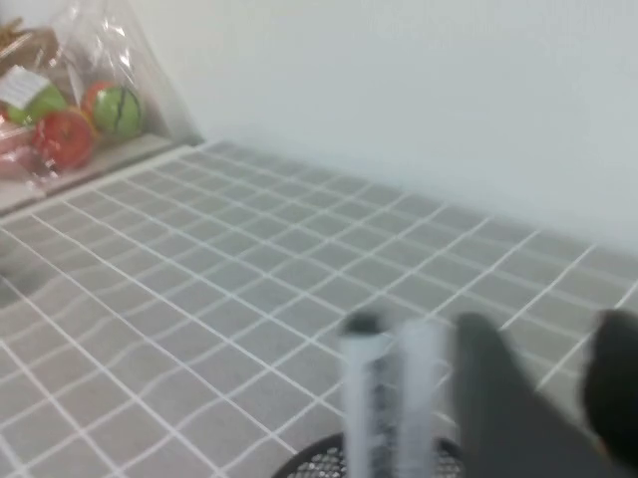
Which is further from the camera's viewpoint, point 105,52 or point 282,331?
point 105,52

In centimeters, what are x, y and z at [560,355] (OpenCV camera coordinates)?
(18.3, 8.0, 44.5)

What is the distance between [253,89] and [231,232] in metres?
0.273

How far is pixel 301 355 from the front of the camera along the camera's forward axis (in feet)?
1.560

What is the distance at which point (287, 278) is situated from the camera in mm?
590

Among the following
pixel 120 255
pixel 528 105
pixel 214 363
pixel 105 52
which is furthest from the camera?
pixel 105 52

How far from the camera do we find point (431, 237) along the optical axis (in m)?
0.637

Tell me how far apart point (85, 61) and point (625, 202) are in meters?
0.871

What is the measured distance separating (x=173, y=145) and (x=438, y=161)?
55.2 centimetres

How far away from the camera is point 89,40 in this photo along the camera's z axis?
3.334 ft

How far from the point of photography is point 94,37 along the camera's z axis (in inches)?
39.91

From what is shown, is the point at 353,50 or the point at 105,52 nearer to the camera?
the point at 353,50

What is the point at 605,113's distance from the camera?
19.88 inches

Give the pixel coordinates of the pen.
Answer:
[367, 398]

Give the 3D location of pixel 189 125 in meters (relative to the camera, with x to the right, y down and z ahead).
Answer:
(-0.213, -0.212, 1.063)

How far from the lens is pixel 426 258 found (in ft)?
1.959

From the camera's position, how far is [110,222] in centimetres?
77.7

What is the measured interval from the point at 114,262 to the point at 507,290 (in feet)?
1.351
